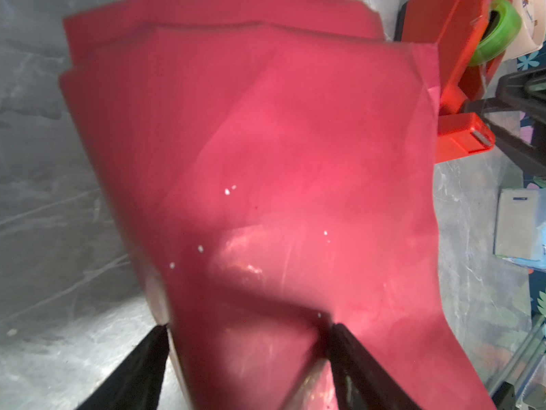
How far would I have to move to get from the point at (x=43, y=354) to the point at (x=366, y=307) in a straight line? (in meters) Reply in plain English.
They're about 0.149 m apart.

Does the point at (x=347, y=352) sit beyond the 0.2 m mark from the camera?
no

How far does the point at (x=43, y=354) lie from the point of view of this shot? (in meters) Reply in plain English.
It's roughly 0.098 m from the lens.

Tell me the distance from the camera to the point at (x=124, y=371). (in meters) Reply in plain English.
It's roughly 0.063 m from the lens.

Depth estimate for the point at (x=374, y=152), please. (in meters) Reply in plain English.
That's 0.090 m.

